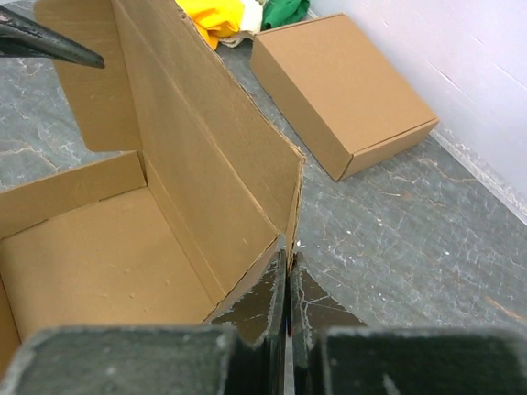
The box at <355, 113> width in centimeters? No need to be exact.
approx. 27 cm

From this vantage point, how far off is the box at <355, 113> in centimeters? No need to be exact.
approx. 52 cm

